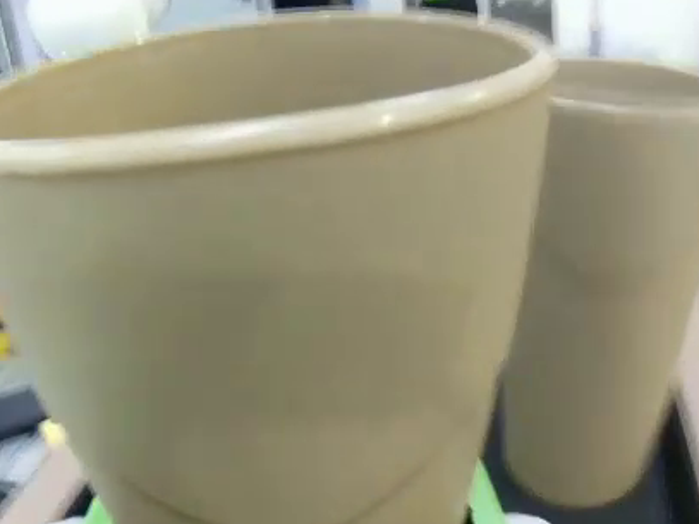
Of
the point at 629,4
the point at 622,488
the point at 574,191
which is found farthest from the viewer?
the point at 629,4

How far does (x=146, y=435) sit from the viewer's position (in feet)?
0.220

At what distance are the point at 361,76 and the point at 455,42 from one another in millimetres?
21

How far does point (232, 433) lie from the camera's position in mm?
66

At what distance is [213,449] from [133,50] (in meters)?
0.073

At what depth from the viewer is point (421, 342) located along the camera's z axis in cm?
6.6

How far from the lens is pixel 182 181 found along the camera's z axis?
0.051m

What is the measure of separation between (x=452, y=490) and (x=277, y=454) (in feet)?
0.115

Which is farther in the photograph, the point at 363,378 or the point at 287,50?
the point at 287,50

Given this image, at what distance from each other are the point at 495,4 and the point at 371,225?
3945mm

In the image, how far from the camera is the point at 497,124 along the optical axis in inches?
2.36

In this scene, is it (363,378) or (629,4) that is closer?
(363,378)

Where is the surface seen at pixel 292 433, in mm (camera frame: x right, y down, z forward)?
(-6, 19, 66)

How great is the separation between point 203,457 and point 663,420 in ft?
0.844

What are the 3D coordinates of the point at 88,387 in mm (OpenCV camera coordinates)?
(-29, 14, 65)

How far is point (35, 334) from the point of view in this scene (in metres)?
0.063

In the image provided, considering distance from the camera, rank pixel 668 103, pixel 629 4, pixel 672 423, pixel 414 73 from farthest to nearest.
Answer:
pixel 629 4 → pixel 672 423 → pixel 668 103 → pixel 414 73

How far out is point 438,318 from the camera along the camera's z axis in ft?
0.216

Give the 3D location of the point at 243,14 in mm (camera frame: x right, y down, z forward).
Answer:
(-662, -1609, 3784)

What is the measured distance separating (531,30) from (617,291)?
3.870m

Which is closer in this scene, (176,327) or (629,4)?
(176,327)

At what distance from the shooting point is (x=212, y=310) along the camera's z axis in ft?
0.187

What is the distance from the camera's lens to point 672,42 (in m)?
3.470
